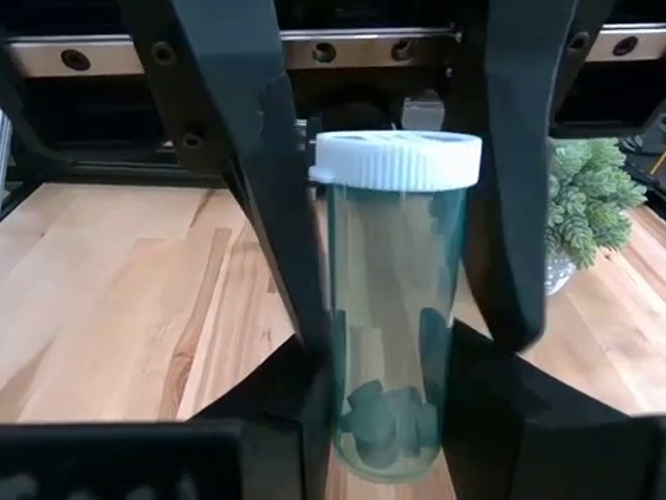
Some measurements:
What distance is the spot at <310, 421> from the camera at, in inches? About 2.6 inches.
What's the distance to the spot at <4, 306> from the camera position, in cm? It's roughly 34.9 centimetres from the lens.
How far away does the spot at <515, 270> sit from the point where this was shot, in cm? Somewhere near 8.8 centimetres.
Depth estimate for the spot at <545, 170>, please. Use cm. 9.0 centimetres.
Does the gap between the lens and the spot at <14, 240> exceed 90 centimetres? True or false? false
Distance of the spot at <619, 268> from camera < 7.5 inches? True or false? false
